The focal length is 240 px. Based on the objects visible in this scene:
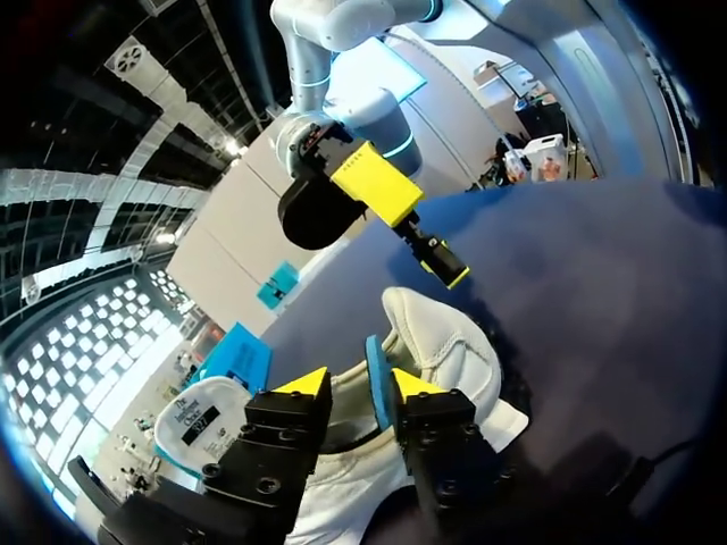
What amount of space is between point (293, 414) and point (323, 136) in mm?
157

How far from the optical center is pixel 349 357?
349 mm

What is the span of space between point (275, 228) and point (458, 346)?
2.182 meters

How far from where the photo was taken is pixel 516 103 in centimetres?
149.3

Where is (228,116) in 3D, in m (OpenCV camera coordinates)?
(-3.268, -4.000, 4.257)

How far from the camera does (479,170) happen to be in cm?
216.8

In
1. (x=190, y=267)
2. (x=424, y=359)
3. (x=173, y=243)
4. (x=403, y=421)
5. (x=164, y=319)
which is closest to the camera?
(x=403, y=421)

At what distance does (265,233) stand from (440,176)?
5.805 feet

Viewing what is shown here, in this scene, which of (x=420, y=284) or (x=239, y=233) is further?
(x=239, y=233)

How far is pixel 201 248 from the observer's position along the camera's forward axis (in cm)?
206.9

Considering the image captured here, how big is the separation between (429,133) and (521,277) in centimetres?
230.1

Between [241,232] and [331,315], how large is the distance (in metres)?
1.923

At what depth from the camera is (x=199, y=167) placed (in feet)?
15.995

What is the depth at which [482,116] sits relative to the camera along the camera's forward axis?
194.9 centimetres

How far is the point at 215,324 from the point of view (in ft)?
11.792

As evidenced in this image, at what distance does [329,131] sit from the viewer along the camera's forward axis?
140 mm

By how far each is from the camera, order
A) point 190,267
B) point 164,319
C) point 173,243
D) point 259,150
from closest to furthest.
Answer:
point 259,150, point 190,267, point 164,319, point 173,243

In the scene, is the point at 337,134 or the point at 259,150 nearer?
the point at 337,134

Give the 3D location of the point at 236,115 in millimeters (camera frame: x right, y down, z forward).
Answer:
(-3148, -4127, 4433)

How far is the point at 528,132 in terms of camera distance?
1.591 m

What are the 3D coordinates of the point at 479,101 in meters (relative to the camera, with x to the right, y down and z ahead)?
(1.342, -2.001, 1.921)

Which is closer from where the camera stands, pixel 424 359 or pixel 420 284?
pixel 424 359

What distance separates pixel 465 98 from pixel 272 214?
2363 millimetres
